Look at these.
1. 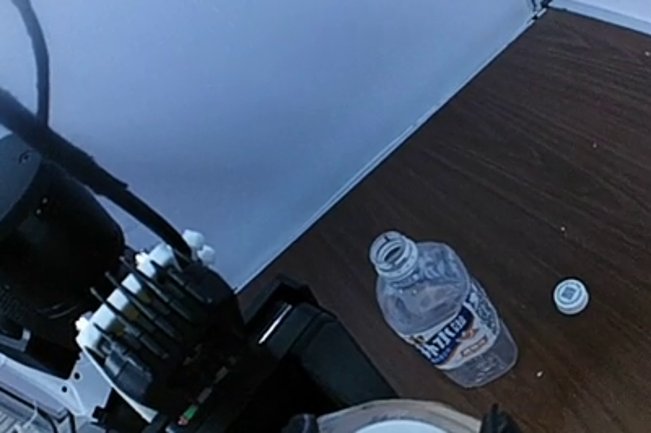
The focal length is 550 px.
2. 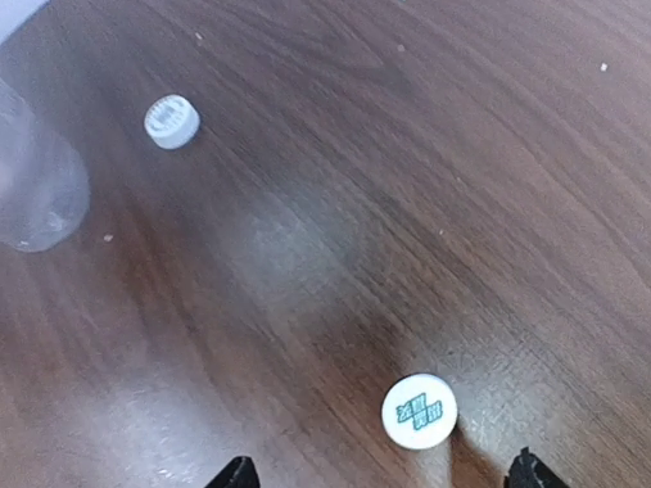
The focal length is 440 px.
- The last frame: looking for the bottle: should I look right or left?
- Left.
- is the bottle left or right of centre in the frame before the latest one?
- Right.
